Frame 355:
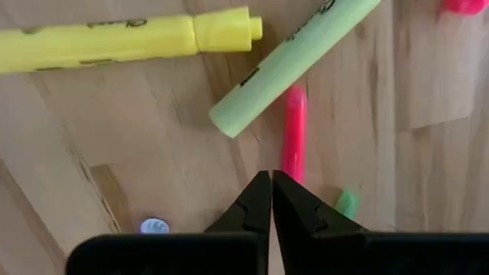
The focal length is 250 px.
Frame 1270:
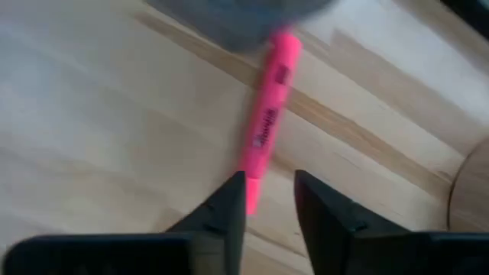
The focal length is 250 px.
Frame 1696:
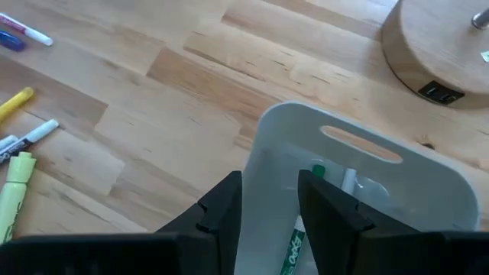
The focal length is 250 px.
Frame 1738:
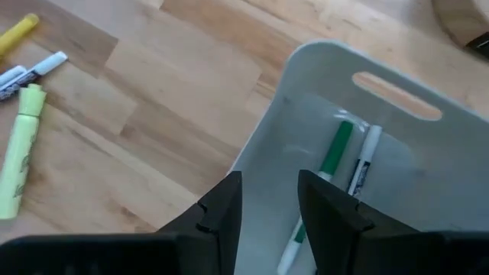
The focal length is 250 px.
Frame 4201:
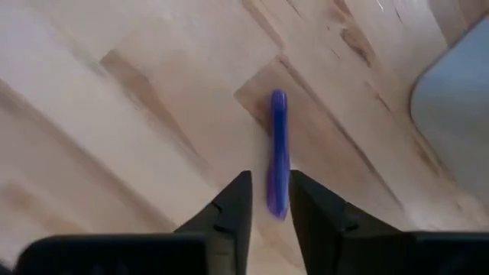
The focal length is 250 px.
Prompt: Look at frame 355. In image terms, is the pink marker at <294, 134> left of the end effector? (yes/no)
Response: No

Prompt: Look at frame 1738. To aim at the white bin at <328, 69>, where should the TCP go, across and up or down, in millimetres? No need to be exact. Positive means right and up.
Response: [+43, +40]

